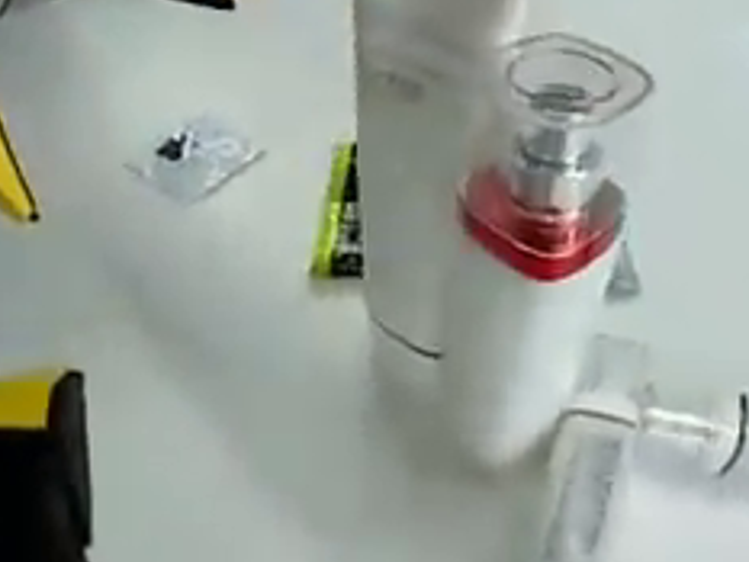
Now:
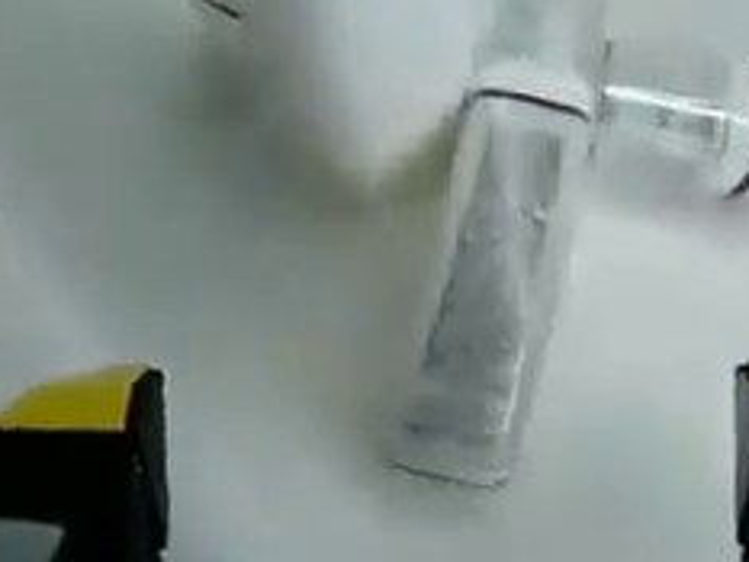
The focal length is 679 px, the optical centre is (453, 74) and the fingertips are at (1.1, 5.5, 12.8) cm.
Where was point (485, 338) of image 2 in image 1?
[578, 543]
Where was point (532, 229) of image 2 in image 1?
[603, 486]
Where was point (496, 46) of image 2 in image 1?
[581, 383]
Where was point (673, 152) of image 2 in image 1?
[684, 448]
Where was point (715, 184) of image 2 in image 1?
[710, 467]
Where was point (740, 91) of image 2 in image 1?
[727, 411]
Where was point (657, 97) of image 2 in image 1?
[676, 415]
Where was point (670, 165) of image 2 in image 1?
[682, 456]
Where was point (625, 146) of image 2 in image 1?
[656, 444]
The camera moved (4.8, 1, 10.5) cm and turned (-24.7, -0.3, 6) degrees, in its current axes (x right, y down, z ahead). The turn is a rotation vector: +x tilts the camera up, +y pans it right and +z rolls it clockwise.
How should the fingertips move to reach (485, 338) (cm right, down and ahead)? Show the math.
In image 1: (578, 543)
Lens distortion: too large to triangulate
Depth ≈ 12.2 cm
Right of the camera ≈ 0.6 cm
Down from the camera ≈ 5.0 cm
From the fingertips = (right, down, depth) - fingertips = (0.6, 5.0, 12.2) - (1.1, 5.5, 12.8) = (-0.5, -0.5, -0.6) cm
Between the fingers? yes
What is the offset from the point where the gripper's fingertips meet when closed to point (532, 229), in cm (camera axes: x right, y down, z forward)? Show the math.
In image 1: (603, 486)
Lens distortion: too large to triangulate
Depth ≈ 13.6 cm
Right of the camera = (x - centre x) · depth / focal length = (532 - 453) · 13.6 / 679 = 1.6 cm
Down from the camera = (y - centre y) · depth / focal length = (229 - 74) · 13.6 / 679 = 3.1 cm
From the fingertips = (right, down, depth) - fingertips = (1.6, 3.1, 13.6) - (1.1, 5.5, 12.8) = (0.5, -2.4, 0.8) cm
Between the fingers? no
